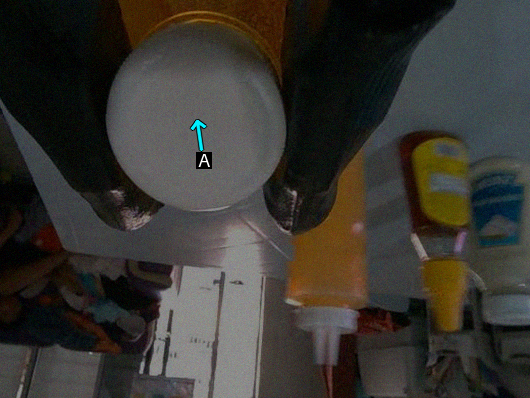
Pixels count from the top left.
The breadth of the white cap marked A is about 3 centimetres.
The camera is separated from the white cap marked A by 6 centimetres.
